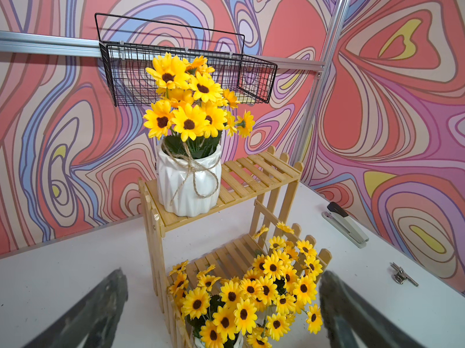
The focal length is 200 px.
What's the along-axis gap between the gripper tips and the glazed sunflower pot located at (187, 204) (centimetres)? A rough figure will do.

14 cm

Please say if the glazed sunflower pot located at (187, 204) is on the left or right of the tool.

left

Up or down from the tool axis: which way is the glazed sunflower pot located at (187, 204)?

down

